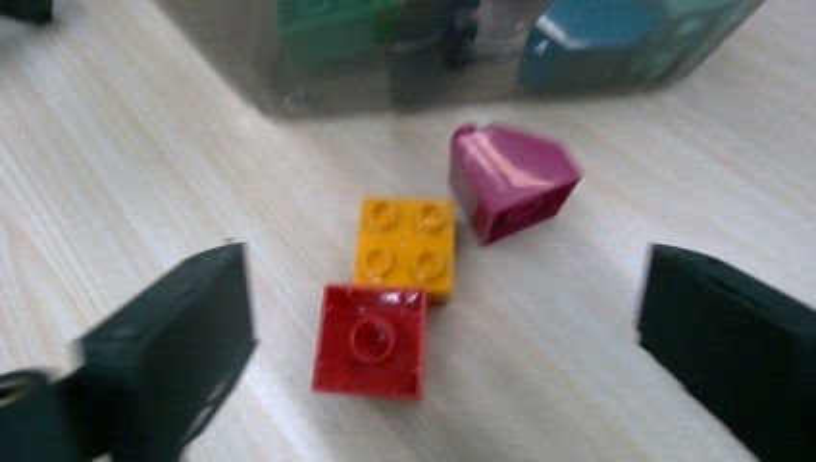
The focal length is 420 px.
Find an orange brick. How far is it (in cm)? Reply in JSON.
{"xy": [405, 249], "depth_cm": 13.6}
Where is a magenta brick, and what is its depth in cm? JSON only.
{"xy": [510, 179], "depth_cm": 12.9}
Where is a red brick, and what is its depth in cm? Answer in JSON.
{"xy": [372, 339], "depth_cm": 12.7}
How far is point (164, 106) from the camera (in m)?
0.19
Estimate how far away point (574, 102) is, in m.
0.17
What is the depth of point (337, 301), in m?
0.13
